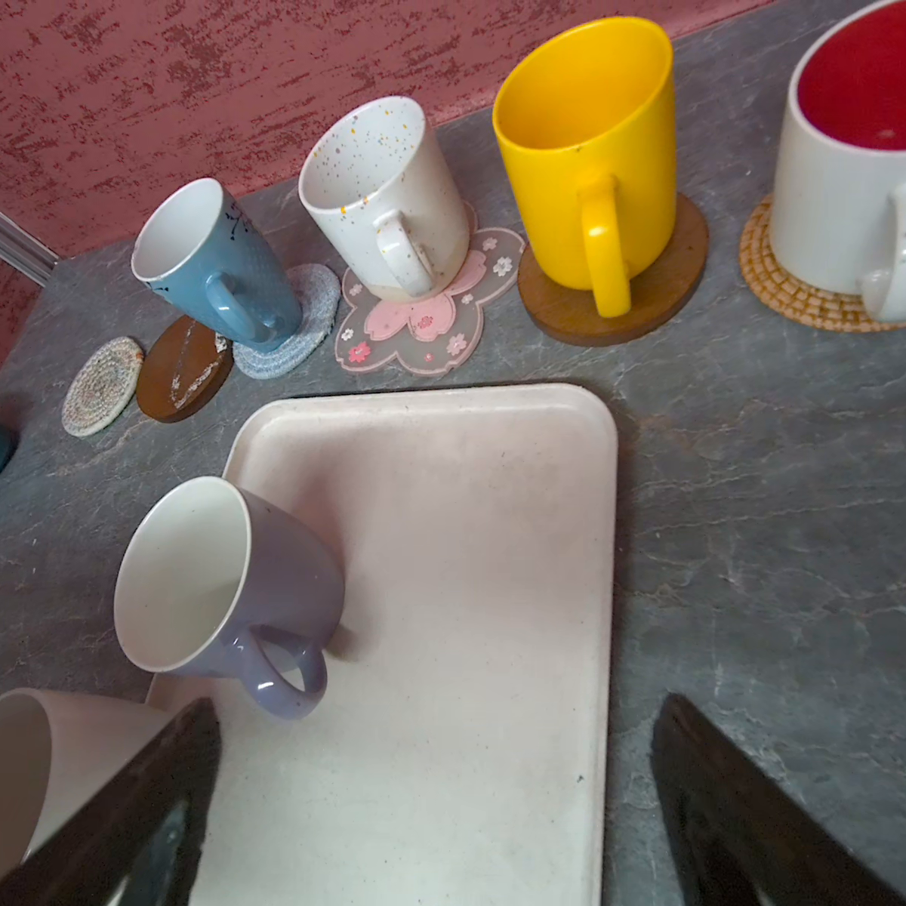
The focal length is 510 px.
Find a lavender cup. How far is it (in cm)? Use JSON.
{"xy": [261, 596], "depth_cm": 23.3}
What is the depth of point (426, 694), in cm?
25.9
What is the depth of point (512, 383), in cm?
31.7
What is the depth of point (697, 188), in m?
0.32
